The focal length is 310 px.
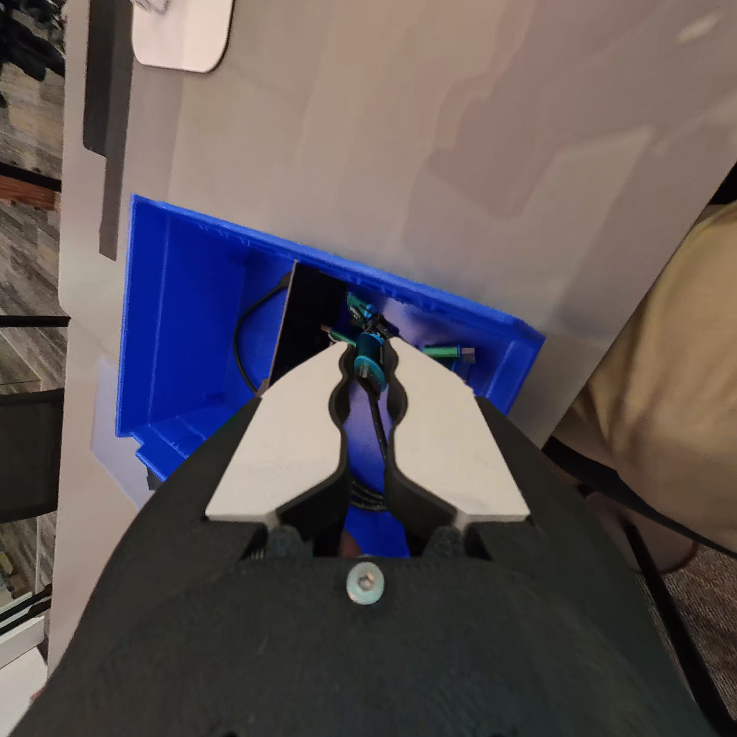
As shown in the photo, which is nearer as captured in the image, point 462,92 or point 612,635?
point 612,635

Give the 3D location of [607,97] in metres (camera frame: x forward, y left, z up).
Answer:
(0.173, -0.134, 0.151)

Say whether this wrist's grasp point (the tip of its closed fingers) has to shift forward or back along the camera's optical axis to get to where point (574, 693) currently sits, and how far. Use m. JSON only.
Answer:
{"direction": "back", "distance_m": 0.104}

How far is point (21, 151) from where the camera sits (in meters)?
2.136

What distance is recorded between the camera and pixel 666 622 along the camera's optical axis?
52.4 centimetres

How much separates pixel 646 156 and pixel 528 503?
213mm

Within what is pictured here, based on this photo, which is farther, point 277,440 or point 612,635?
point 277,440

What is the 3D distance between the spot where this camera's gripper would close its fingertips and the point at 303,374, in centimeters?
4.7

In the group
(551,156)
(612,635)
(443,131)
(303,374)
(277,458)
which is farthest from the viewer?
(443,131)

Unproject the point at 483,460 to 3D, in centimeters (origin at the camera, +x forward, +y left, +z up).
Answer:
(7.4, -2.8, -2.2)

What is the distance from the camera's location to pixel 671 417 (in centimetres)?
18.8

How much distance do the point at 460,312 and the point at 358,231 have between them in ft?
0.494

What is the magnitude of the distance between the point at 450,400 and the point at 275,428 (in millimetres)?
51

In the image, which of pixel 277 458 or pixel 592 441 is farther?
pixel 592 441

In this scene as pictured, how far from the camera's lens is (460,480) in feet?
0.228

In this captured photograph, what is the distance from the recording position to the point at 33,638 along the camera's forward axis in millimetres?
3211

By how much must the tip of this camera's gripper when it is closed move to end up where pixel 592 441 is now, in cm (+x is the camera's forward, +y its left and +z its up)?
(11.6, -18.7, -7.1)

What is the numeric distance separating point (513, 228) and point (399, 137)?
112mm

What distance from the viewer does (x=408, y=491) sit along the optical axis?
68mm

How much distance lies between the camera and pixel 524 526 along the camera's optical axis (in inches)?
2.39

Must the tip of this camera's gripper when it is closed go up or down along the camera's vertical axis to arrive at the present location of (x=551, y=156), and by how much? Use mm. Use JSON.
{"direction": "up", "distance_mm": 119}

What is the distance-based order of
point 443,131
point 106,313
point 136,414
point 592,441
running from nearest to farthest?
point 443,131 → point 592,441 → point 136,414 → point 106,313

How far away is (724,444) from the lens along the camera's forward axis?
172mm

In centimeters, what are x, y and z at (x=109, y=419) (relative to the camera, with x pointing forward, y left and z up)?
(53.6, 44.9, -8.9)

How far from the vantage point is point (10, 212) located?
7.780 feet

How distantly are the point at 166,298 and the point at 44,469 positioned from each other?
1032 mm

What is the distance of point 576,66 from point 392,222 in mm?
133
